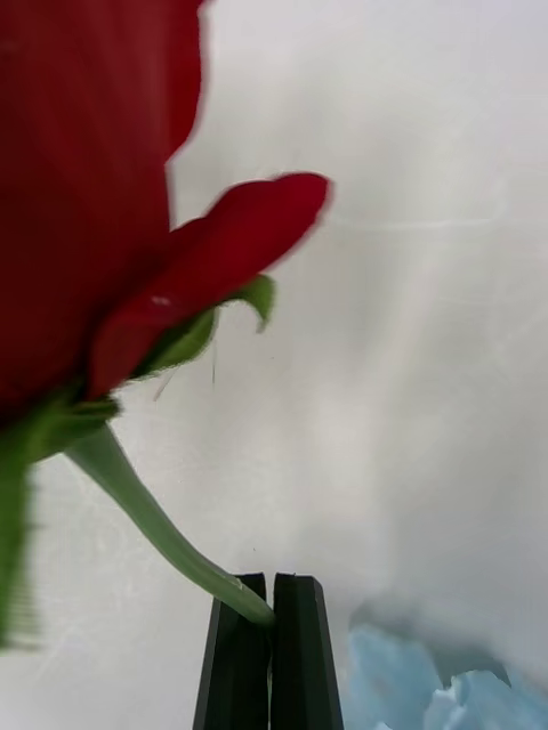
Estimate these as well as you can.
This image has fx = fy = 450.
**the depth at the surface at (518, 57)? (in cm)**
Somewhere near 10.7 centimetres.

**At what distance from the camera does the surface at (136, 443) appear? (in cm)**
The surface at (136, 443) sits about 14.5 centimetres away.

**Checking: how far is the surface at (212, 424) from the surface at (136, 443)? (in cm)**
2.6 centimetres or so.

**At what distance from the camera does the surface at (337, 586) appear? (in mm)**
It's roughly 155 millimetres from the lens.

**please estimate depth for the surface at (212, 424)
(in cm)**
14.1 centimetres or so.

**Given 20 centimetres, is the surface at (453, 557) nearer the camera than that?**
yes

